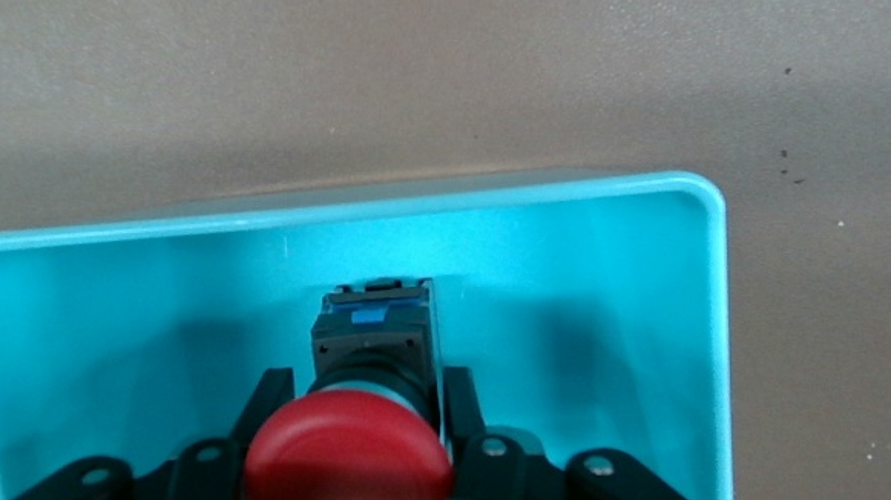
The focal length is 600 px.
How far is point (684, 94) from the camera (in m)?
0.168
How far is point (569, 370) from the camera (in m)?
0.177
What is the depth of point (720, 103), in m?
0.168
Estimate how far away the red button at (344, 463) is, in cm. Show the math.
Actual span ≈ 3.7 cm
Endpoints: (246, 463), (450, 463)
Span in pixels = 450 − 246 = 204 px
Depth = focal length × actual span / span in pixels = 600 × 3.7 / 204 = 10.9 cm
